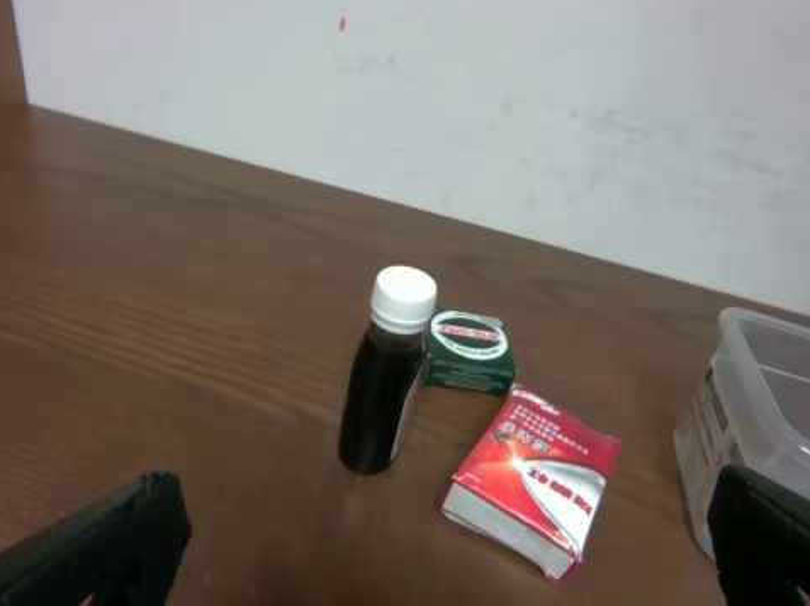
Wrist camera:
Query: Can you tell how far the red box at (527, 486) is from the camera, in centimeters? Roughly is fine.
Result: Approximately 27 cm.
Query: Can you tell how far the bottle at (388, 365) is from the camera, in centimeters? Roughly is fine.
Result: Approximately 26 cm.
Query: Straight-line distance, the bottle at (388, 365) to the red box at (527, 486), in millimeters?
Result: Approximately 92 mm.
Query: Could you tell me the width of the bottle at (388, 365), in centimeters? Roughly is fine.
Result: Approximately 3 cm.
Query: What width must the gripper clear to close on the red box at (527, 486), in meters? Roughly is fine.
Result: Approximately 0.07 m.
